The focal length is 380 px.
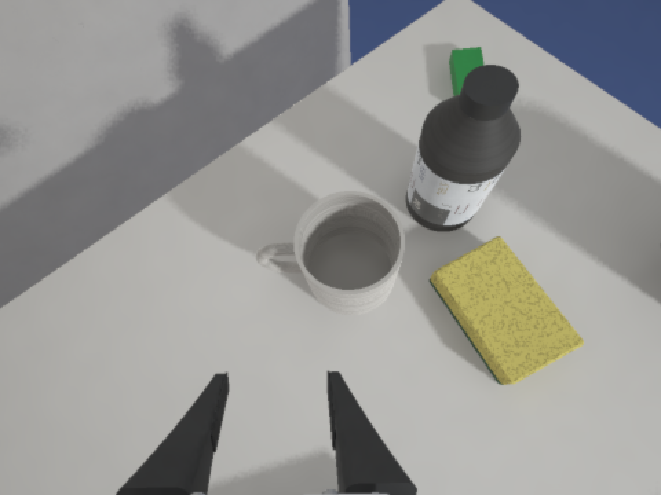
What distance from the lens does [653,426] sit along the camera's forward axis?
0.29 metres

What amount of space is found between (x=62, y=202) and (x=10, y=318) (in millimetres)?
286

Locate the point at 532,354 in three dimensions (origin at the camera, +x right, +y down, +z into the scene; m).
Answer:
(0.146, 0.078, 0.289)

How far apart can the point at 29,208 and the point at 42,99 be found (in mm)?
186

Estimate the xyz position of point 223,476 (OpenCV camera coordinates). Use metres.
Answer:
(-0.085, 0.182, 0.297)

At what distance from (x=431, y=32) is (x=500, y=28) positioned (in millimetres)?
72

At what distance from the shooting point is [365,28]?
59.81 inches

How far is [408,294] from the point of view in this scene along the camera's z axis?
336 millimetres

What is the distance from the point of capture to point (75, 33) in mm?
420

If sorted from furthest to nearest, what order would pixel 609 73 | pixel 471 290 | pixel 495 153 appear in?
pixel 609 73, pixel 471 290, pixel 495 153

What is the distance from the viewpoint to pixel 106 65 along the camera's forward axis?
0.47 meters

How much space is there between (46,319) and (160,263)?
0.401 feet

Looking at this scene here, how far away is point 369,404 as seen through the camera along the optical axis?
1.011 ft

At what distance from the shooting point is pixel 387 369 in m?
0.32

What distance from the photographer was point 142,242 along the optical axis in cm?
37.2

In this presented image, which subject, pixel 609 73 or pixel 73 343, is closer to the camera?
pixel 73 343

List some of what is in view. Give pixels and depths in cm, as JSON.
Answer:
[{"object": "bottle", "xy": [464, 150], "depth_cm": 25.1}, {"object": "sponge", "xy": [504, 312], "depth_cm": 30.1}, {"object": "block", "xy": [463, 65], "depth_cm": 39.6}, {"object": "mug", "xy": [344, 252], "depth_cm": 34.9}]
